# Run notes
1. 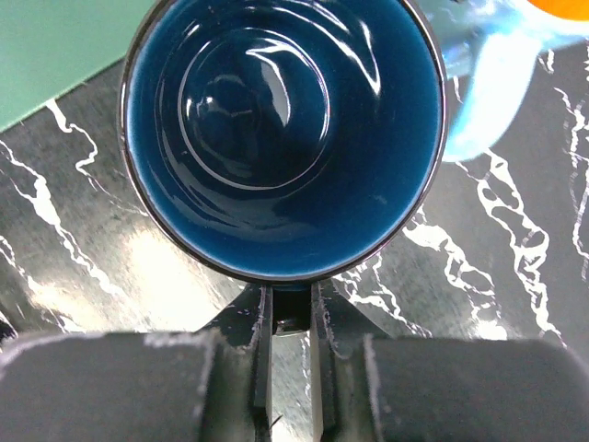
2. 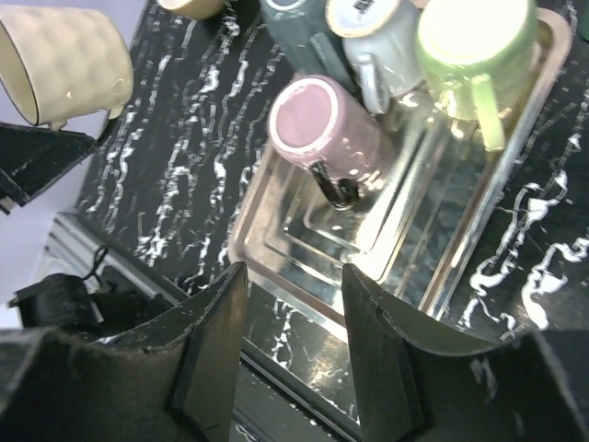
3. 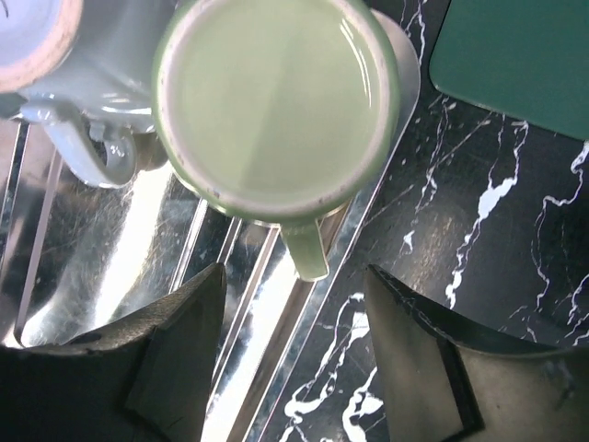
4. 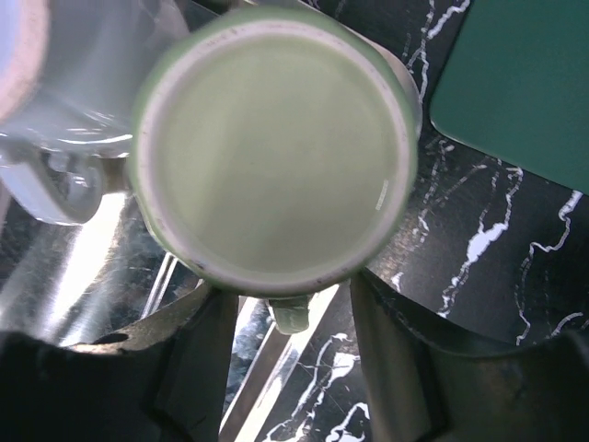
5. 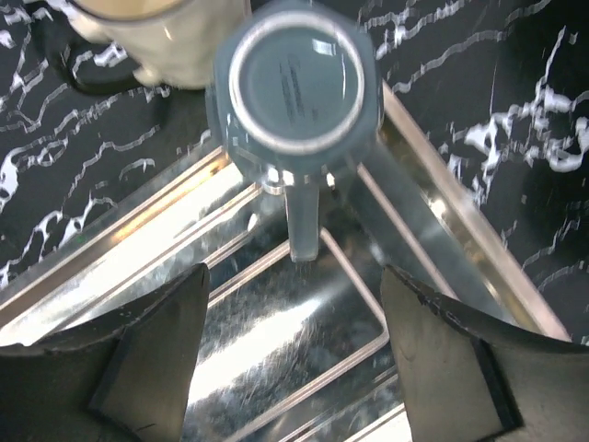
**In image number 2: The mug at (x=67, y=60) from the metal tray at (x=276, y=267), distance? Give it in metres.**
0.278

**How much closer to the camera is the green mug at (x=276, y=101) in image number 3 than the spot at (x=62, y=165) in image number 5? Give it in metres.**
0.146

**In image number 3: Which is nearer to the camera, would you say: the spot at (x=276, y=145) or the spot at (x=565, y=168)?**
spot at (x=276, y=145)

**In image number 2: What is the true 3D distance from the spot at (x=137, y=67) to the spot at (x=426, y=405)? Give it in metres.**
0.710

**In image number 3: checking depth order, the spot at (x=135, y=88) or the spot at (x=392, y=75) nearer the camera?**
spot at (x=392, y=75)

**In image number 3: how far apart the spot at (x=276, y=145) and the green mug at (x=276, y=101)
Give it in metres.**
0.013

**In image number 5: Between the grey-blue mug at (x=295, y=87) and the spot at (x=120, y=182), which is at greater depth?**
spot at (x=120, y=182)

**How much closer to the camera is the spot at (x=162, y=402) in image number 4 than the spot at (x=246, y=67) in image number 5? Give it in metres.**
0.057

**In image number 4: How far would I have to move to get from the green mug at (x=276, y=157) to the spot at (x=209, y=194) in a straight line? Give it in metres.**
0.020

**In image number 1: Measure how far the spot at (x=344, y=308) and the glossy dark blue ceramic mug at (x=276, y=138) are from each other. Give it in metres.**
0.095

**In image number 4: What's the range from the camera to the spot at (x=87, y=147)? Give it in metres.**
0.134

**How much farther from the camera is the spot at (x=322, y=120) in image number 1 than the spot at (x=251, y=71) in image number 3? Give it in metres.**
0.057

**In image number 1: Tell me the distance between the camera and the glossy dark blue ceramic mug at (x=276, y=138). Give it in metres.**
0.164

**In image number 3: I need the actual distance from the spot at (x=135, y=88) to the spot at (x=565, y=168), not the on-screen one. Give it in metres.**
0.226

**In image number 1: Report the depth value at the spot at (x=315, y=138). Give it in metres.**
0.165

